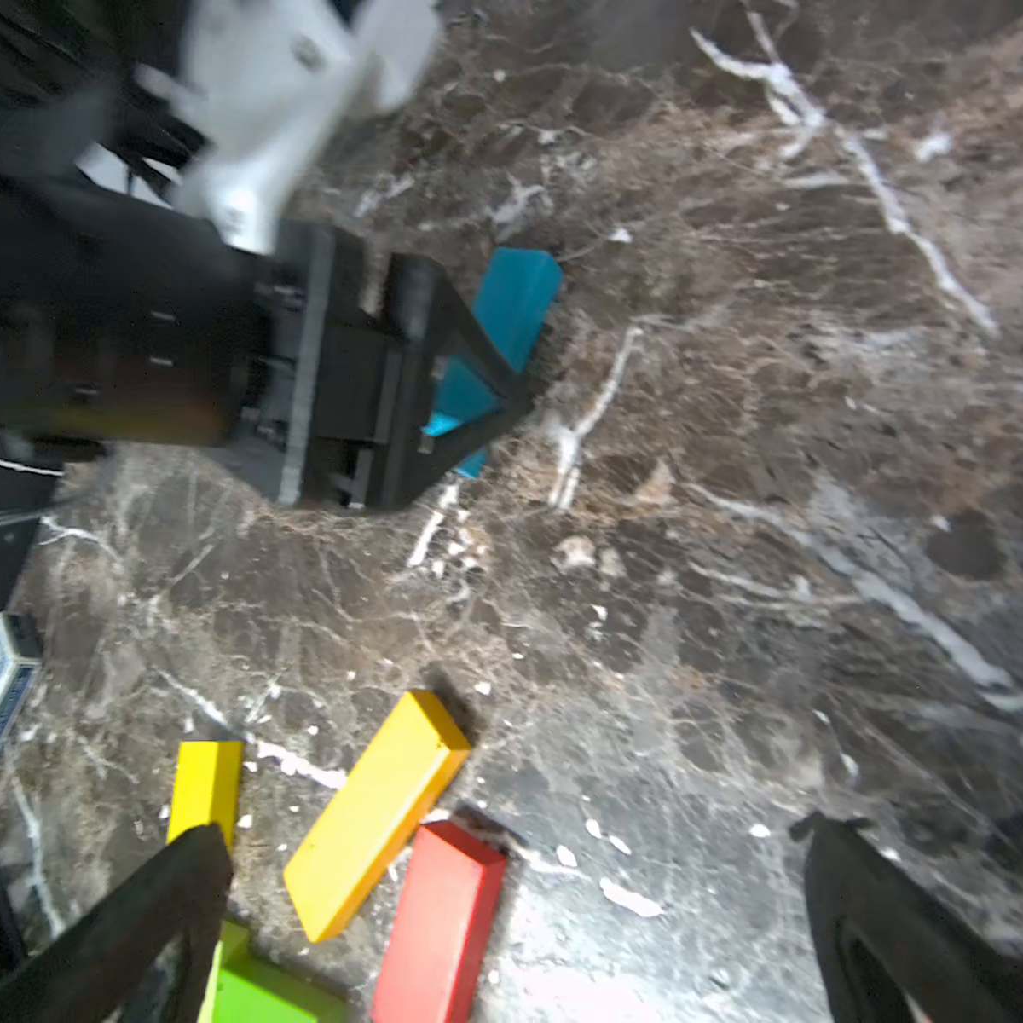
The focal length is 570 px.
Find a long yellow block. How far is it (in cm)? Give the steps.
Position in the image: (378, 816)
Edges: (301, 921), (447, 710)
Size in the image = √((447 − 301)² + (921 − 710)²) = 257 px
Actual size ≈ 9.4 cm
Distance = focal length × actual size / size in the image = 570 × 9.4 / 257 = 20.8 cm
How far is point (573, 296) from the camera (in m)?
0.237
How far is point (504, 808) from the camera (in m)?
0.201
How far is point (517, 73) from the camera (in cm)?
28.9
